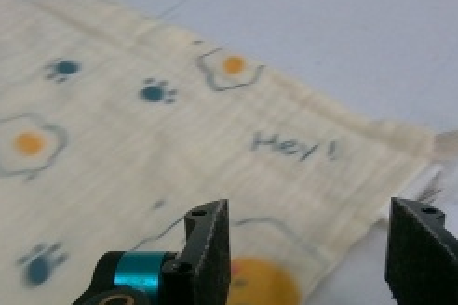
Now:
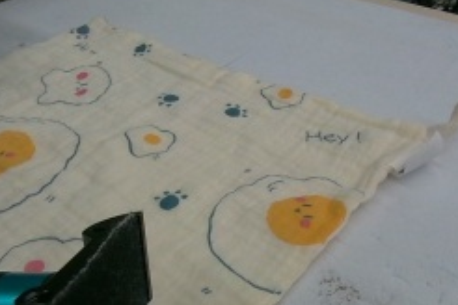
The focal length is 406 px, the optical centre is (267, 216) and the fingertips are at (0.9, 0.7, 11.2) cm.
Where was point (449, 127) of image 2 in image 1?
out of view
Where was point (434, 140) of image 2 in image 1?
[446, 159]
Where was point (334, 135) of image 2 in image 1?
[295, 143]
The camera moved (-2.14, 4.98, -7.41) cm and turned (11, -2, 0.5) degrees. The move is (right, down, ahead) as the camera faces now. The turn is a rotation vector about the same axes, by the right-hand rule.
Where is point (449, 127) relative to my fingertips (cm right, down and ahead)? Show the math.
Match in image 1: out of view, so can't triangulate
Estimated depth ≈ 23.6 cm
Right of the camera = (x − centre x) × depth ÷ focal length = (449 − 267) × 23.6 ÷ 406 = 10.6 cm
Down from the camera = (y − centre y) × depth ÷ focal length = (127 − 216) × 23.6 ÷ 406 = -5.2 cm
From the fingertips = (right, down, depth) − fingertips = (10.6, -5.2, 23.6) − (0.9, 0.7, 11.2) = (9.7, -5.9, 12.4) cm
Between the fingers? no
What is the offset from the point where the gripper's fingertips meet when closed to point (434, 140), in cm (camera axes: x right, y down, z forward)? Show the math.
Match in image 1: (446, 159)
Lens distortion: small
With the camera's turn undone = (446, 159) rotated by (-11, 2, -0.5) degrees = (461, 235)
Parallax in y = 235 − 140 = 95 px
Pixels from centre = 235 − 216 = 19 px
Depth = (focal length × move down − pixels from centre × move ahead) ÷ parallax = (406 × 4.98 − 19 × (-7.41)) ÷ 95 = (2021.88 − (-140.79)) ÷ 95 = 2162.67 ÷ 95 = 22.8 cm
Right of the camera = (x − centre x) × depth ÷ focal length = (434 − 267) × 22.8 ÷ 406 = 9.4 cm
Down from the camera = (y − centre y) × depth ÷ focal length = (140 − 216) × 22.8 ÷ 406 = -4.3 cm
From the fingertips = (right, down, depth) − fingertips = (9.4, -4.3, 22.8) − (0.9, 0.7, 11.2) = (8.5, -5.0, 11.6) cm
Between the fingers? no
